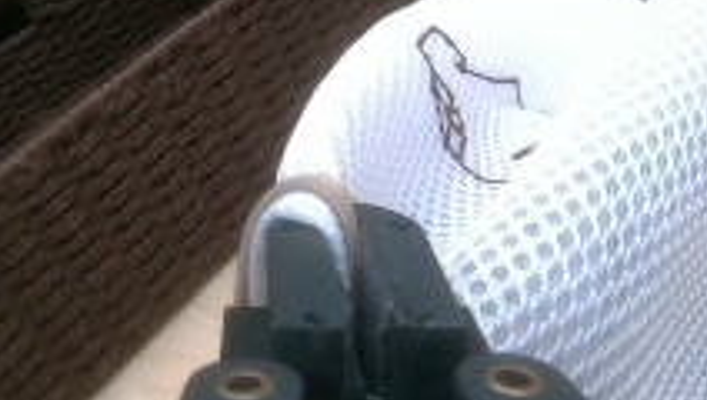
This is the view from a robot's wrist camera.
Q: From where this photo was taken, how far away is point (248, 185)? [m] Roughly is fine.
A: Estimated at 0.38 m.
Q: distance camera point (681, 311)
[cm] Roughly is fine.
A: 14 cm or so.
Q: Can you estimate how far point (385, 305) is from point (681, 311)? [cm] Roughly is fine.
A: They're about 8 cm apart.
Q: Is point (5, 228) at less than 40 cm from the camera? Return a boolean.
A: true
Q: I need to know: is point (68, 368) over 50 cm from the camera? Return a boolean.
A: false
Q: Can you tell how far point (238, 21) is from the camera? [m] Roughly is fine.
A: About 0.35 m.
